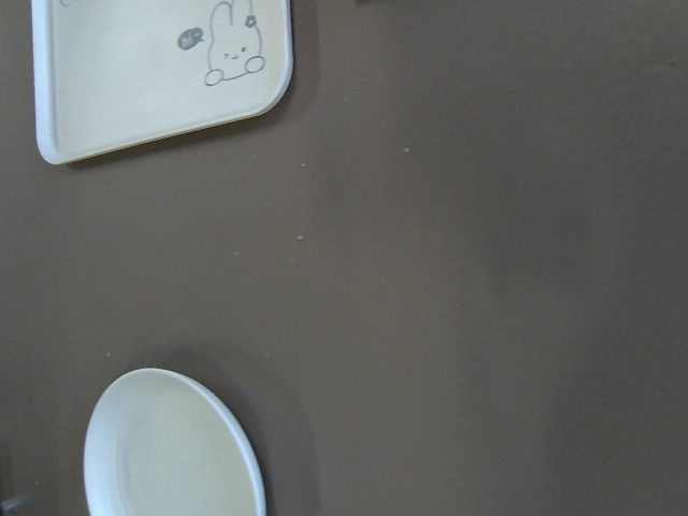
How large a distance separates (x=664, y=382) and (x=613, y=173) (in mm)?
109

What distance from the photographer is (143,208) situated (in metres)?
0.437

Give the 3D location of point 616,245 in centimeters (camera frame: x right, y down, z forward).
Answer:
(14.2, -0.6, 26.0)

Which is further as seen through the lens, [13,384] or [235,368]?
[13,384]

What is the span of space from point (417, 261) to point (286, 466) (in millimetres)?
183

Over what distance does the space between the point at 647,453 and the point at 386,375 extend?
0.149 m

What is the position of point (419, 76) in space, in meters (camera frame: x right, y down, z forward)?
(0.047, -0.112, 0.311)

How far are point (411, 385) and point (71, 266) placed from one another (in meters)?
0.363

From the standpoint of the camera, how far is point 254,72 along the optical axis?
368 millimetres

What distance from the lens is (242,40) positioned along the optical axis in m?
0.374

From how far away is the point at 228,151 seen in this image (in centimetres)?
38.8

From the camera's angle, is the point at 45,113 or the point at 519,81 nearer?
the point at 519,81

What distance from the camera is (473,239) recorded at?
0.973 feet

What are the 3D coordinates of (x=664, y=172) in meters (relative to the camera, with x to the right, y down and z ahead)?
(0.160, -0.042, 0.249)

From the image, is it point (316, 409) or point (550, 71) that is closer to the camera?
point (550, 71)

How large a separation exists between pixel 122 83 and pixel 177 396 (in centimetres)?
27.8

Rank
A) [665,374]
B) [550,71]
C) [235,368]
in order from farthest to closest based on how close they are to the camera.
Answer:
[235,368]
[550,71]
[665,374]

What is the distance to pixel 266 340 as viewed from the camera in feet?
1.226

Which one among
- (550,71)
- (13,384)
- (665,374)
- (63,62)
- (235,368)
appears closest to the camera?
(665,374)

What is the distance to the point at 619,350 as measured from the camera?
260 mm

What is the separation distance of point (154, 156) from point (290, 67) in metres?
0.154

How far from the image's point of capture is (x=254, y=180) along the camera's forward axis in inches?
14.80

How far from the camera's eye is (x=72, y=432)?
0.494 metres
